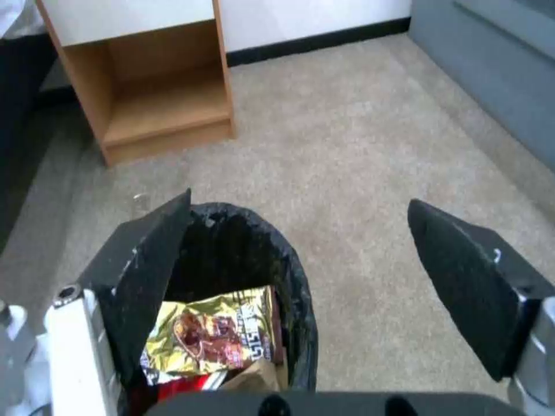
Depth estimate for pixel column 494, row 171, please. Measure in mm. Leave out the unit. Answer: 773
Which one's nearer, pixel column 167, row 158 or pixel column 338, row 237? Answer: pixel column 338, row 237
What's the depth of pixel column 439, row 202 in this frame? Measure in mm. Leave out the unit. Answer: 717
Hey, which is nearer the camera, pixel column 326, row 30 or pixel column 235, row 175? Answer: pixel column 235, row 175
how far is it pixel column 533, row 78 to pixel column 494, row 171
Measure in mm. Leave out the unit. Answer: 214
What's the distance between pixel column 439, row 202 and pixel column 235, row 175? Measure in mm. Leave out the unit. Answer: 543
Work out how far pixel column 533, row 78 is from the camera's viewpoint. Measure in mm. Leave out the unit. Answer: 767
